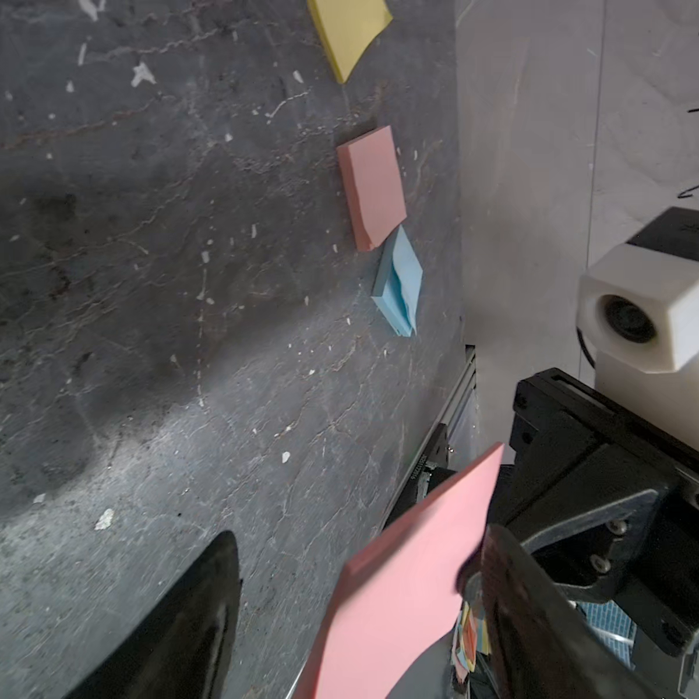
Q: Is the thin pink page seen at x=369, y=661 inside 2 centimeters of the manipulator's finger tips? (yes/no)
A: no
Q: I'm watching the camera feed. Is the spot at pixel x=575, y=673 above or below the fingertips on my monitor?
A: below
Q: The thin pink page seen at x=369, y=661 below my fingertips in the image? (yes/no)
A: yes
